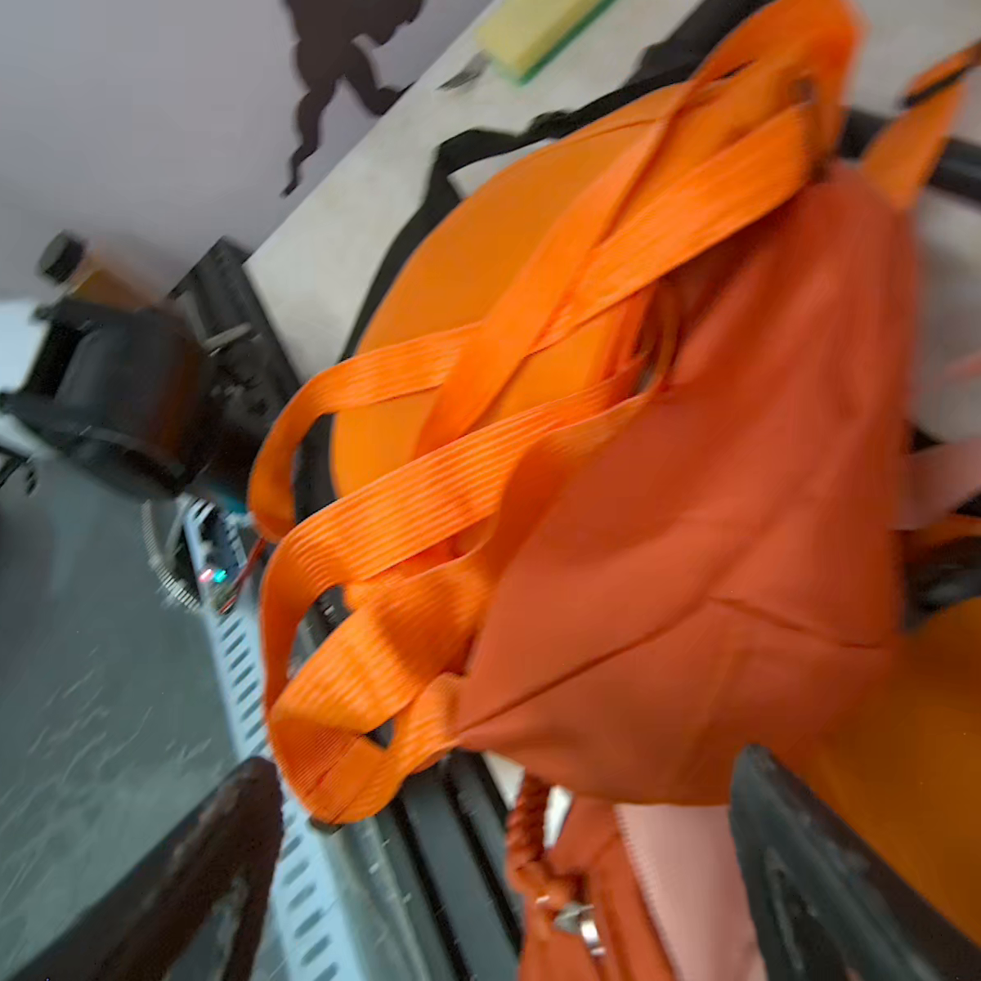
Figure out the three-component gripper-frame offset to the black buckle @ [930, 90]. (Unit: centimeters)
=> 18.5 centimeters to the right / 12.0 centimeters up / 22.5 centimeters forward
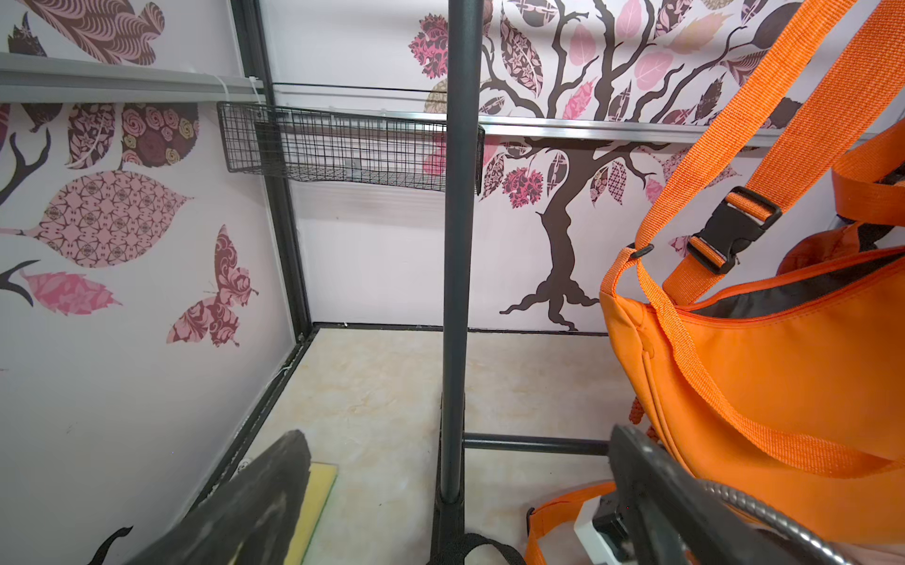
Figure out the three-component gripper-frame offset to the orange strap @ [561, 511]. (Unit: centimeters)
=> 13.4 centimeters to the right / 34.8 centimeters down / 16.7 centimeters forward
